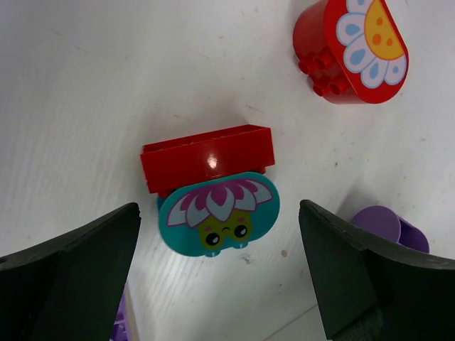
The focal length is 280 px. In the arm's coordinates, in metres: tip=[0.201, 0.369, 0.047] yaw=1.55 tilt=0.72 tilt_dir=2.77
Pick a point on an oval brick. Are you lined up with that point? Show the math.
Oval brick: at (219, 214)
Spot straight below the gripper: (219, 208)
Error right in the picture ~ -0.002 m
Error up in the picture ~ 0.000 m
Picture right, in the arm's axes = (cos(yaw), sin(yaw)) = (cos(1.55), sin(1.55)) = (0.021, 1.000)
Picture up, in the arm's axes = (-sin(yaw), cos(yaw)) = (-1.000, 0.021)
Move = error right * picture right + error up * picture up = -0.002 * (0.021, 1.000) + 0.000 * (-1.000, 0.021) = (0.000, -0.002) m
Target = tip + move = (0.201, 0.369) + (0.000, -0.002) = (0.201, 0.367) m
Length of the move = sqrt(0.000**2 + (-0.002)**2) = 0.002 m
Lined up (within 0.02 m)? 0.002 < 0.02, so yes
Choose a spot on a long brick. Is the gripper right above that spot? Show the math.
Long brick: at (207, 158)
Spot straight below the gripper: (219, 208)
Error right in the picture ~ -0.007 m
Error up in the picture ~ 0.029 m
Picture right, in the arm's axes = (cos(yaw), sin(yaw)) = (cos(1.55), sin(1.55)) = (0.021, 1.000)
Picture up, in the arm's axes = (-sin(yaw), cos(yaw)) = (-1.000, 0.021)
Move = error right * picture right + error up * picture up = -0.007 * (0.021, 1.000) + 0.029 * (-1.000, 0.021) = (-0.029, -0.006) m
Target = tip + move = (0.201, 0.369) + (-0.029, -0.006) = (0.172, 0.363) m
Length of the move = sqrt((-0.029)**2 + (-0.006)**2) = 0.030 m
Lined up (within 0.02 m)? 0.030 >= 0.02, so no
